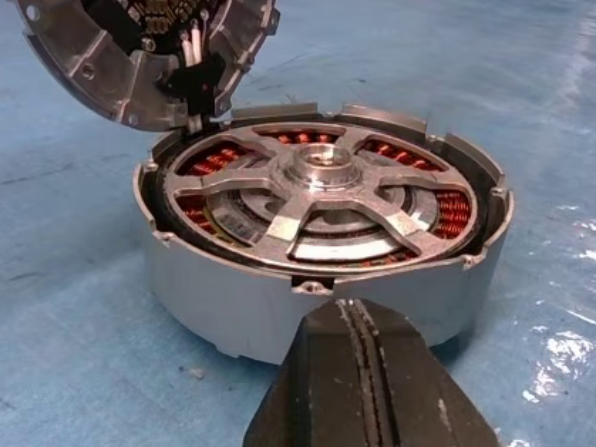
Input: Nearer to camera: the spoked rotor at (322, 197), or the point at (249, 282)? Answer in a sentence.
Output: For the spoked rotor at (322, 197) versus the point at (249, 282), closer to the camera is the point at (249, 282).
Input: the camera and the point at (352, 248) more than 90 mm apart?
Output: Yes
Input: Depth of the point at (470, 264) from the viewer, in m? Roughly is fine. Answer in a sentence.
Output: The distance from the camera to the point at (470, 264) is 0.12 m.
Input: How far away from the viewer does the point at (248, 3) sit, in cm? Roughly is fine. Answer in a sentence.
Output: Along the camera's viewing axis, the point at (248, 3) is 17 cm out.
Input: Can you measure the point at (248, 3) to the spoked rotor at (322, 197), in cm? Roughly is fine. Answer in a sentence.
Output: The distance of the point at (248, 3) from the spoked rotor at (322, 197) is about 7 cm.
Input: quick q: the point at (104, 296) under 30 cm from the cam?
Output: Yes
